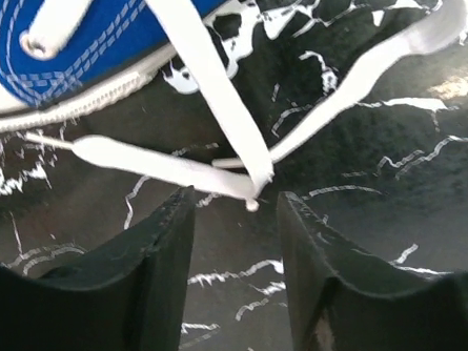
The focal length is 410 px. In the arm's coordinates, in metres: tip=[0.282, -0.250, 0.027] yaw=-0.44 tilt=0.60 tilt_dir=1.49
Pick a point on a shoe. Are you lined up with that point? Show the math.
Shoe: pixel (49, 0)
Spot straight below the gripper: (245, 185)
Gap right in the image ≈ -0.038 m
Gap up in the image ≈ 0.066 m
Image right, in the arm's axes = (cos(yaw), sin(yaw)) = (cos(-0.44), sin(-0.44)) = (0.905, -0.426)
Image up, in the arm's axes = (-sin(yaw), cos(yaw)) = (0.426, 0.905)
Move = gap right × image right + gap up × image up = -0.038 × (0.905, -0.426) + 0.066 × (0.426, 0.905) = (-0.006, 0.076) m
New position = tip + move = (0.282, -0.250) + (-0.006, 0.076) = (0.276, -0.174) m
Length of the move = √((-0.006)² + 0.076²) = 0.076 m
Lined up (within 0.02 m)? 0.076 ≥ 0.02, so no
